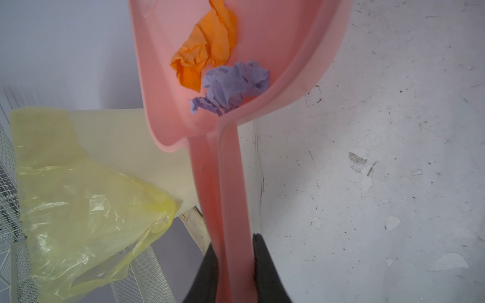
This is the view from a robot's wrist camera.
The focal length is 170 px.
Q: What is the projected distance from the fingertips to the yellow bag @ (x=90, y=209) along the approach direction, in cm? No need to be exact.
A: About 8 centimetres
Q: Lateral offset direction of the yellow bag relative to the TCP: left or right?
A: Left
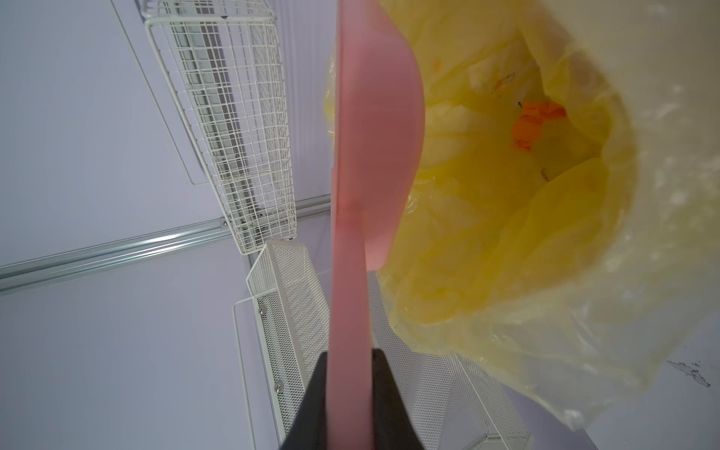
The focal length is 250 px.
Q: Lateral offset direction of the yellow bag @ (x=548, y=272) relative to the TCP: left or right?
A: Right
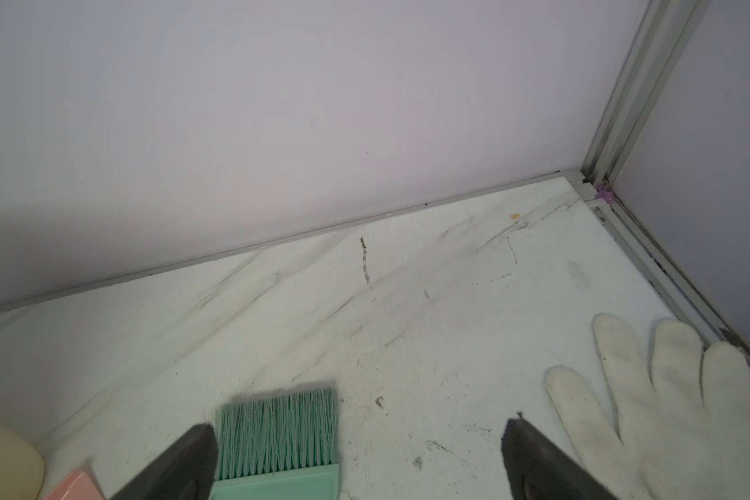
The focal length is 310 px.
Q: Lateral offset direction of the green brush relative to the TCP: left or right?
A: Left
